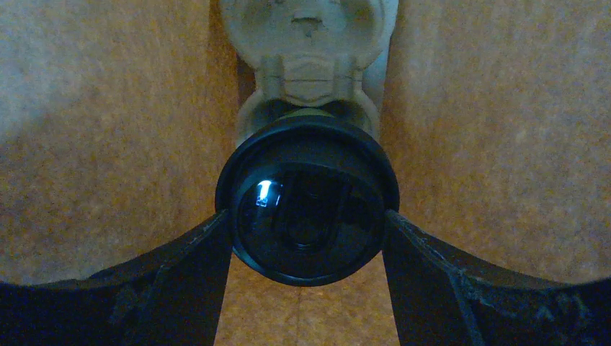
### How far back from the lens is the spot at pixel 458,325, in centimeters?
Depth: 6.9cm.

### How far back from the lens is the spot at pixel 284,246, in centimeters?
Depth: 14.1cm.

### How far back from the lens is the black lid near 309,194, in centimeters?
Depth: 13.6cm.

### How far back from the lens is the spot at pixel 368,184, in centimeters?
Depth: 12.7cm.

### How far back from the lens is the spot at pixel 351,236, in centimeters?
Depth: 13.8cm.

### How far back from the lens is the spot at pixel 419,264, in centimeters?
Depth: 9.2cm.

